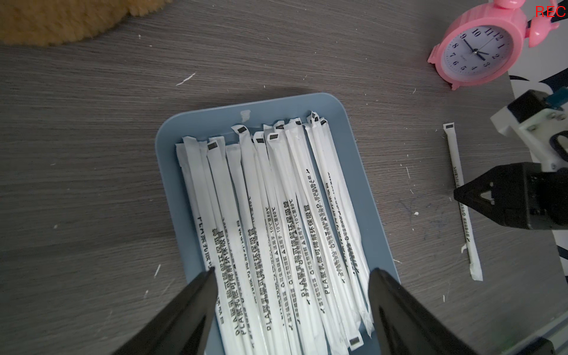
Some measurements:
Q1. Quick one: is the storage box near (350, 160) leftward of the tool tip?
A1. No

